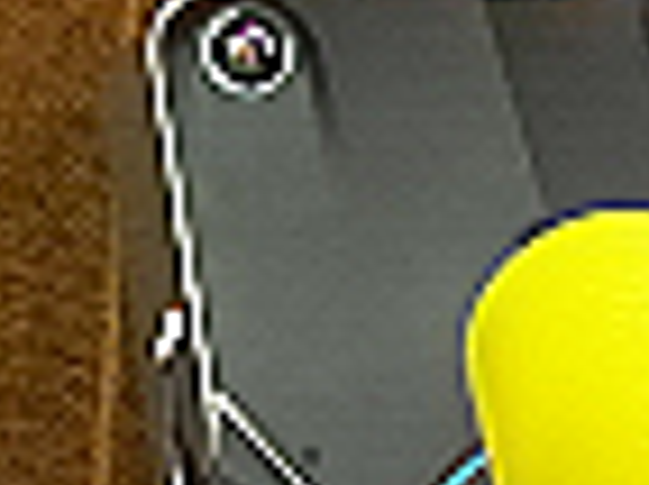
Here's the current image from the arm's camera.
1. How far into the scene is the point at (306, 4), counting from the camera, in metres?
about 0.512 m
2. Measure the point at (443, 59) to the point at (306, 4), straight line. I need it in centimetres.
about 9.3 cm
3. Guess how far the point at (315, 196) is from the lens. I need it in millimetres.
about 476 mm
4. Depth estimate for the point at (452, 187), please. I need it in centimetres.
about 49.5 cm
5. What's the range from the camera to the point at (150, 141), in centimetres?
about 47.9 cm
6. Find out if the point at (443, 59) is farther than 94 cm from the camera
no
